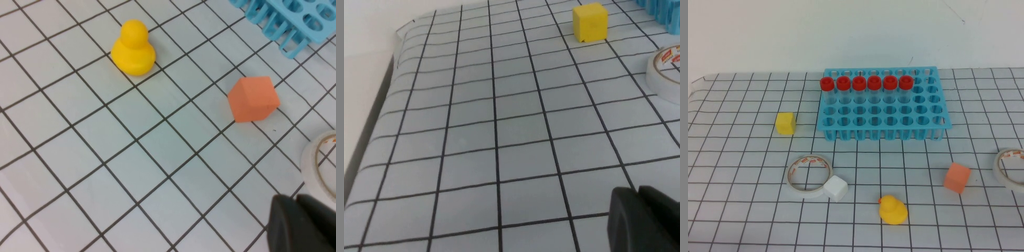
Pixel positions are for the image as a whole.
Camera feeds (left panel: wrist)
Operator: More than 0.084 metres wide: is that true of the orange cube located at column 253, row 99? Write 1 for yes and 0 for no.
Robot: 0
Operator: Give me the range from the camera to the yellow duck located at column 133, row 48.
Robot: The depth is 0.336 metres.
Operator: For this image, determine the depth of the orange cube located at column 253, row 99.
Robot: I'd estimate 0.331 metres.
